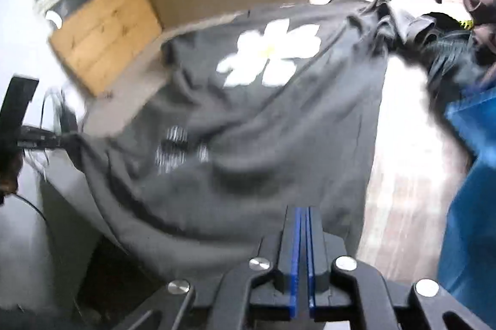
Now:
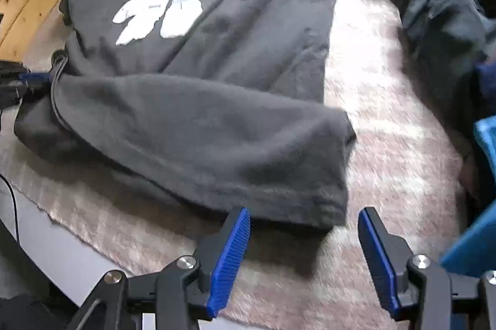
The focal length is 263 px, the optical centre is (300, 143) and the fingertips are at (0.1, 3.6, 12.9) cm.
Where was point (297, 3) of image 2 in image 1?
[362, 69]
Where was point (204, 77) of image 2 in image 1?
[302, 112]
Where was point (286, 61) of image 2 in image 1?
[355, 104]
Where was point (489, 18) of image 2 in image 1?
[479, 69]
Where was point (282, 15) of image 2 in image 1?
[352, 76]
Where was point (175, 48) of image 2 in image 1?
[275, 93]
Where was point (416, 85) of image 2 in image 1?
[437, 120]
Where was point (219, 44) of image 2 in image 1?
[310, 92]
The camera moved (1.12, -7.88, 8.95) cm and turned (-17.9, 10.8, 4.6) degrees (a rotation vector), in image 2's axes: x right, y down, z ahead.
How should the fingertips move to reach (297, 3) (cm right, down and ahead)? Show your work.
In image 1: (362, 69)
Lens distortion: too large to triangulate
Estimated depth ≈ 20.4 cm
Right of the camera ≈ -0.2 cm
Down from the camera ≈ -12.2 cm
Offset = (right, down, depth) - fingertips = (-0.2, -12.2, 20.4) - (0.1, 3.6, 12.9) = (-0.3, -15.8, 7.5) cm
Between the fingers? no
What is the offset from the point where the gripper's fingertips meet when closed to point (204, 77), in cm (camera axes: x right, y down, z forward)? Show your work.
In image 1: (302, 112)
Lens distortion: small
Corrected for the turn = (302, 112) rotated by (17.9, -10.8, -4.6) degrees = (243, 23)
Disparity in y = 23 - 77 = -54 px
Pixels from centre = 23 - 143 = -120 px
Depth = (focal length × move down - pixels from centre × move ahead) / disparity = (263 × (-7.88) - (-120) × 8.95) / (-54) = (-2072.44 - (-1074)) / (-54) = -998.44 / (-54) = 18.5 cm
Right of the camera ≈ -7.3 cm
Down from the camera ≈ -5.0 cm
Offset = (right, down, depth) - fingertips = (-7.3, -5.0, 18.5) - (0.1, 3.6, 12.9) = (-7.4, -8.6, 5.6) cm
Between the fingers? no
